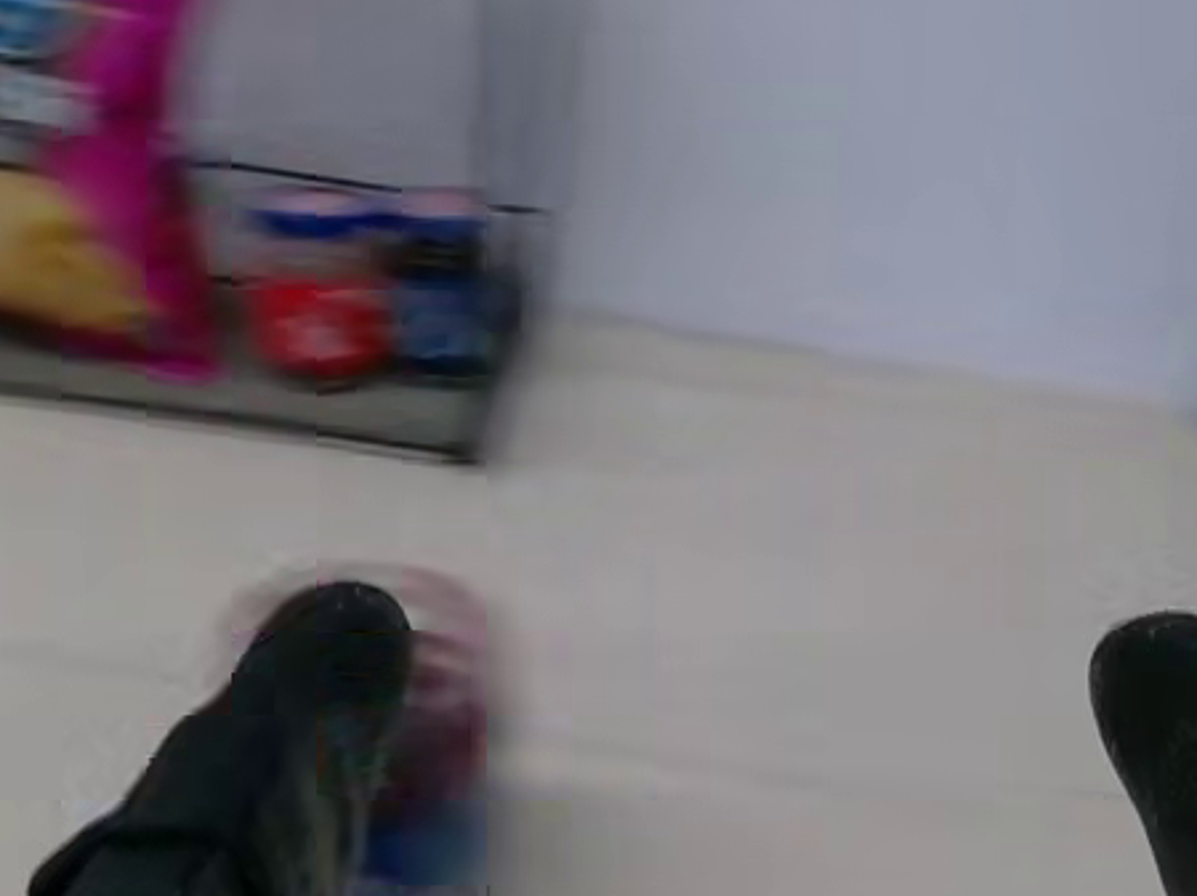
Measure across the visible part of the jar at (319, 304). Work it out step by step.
Actual span ~ 9.4 cm
Opposite edges: (310, 188), (326, 387)
Apparent span = sqrt((326 - 310)**2 + (387 - 188)**2) = 200 px
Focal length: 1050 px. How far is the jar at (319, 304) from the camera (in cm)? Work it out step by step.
Depth = focal length * actual span / apparent span = 1050 * 9.4 / 200 = 49.4 cm
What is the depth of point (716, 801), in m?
0.312
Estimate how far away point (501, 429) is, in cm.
50.8
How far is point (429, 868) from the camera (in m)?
0.240
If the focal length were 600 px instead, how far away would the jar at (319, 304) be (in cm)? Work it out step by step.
Depth = focal length * actual span / apparent span = 600 * 9.4 / 200 = 28.2 cm
